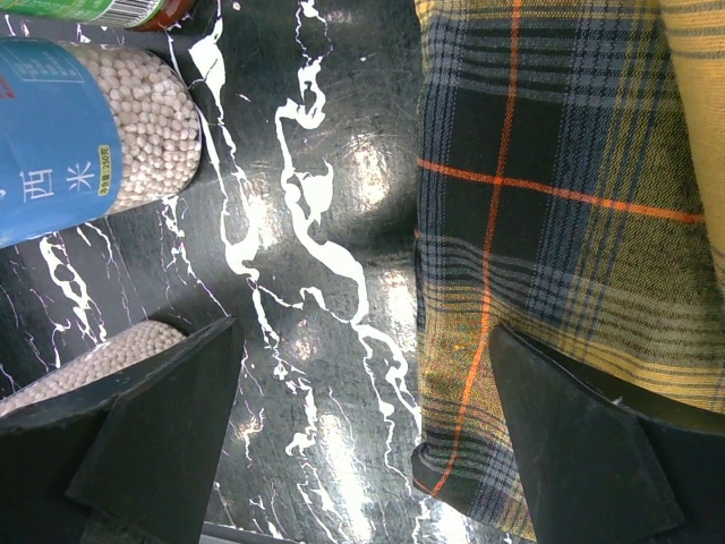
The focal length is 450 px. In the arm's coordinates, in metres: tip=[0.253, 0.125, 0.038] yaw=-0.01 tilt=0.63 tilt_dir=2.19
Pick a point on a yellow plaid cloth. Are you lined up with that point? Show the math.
Yellow plaid cloth: at (572, 223)
Where the gripper would land if lowered vertically: (391, 302)
Error right in the picture ≈ 0.059 m
Error up in the picture ≈ 0.043 m
Picture right, in the arm's axes = (cos(yaw), sin(yaw)) = (cos(-0.01), sin(-0.01)) = (1.000, -0.010)
Picture up, in the arm's axes = (-sin(yaw), cos(yaw)) = (0.010, 1.000)
Move = error right · picture right + error up · picture up = 0.059 · (1.000, -0.010) + 0.043 · (0.010, 1.000) = (0.059, 0.042) m
Goal = tip + move = (0.253, 0.125) + (0.059, 0.042) = (0.312, 0.167) m
Distance to move = √(0.059² + 0.042²) = 0.072 m
Lined up (within 0.02 m)? 0.072 ≥ 0.02, so no
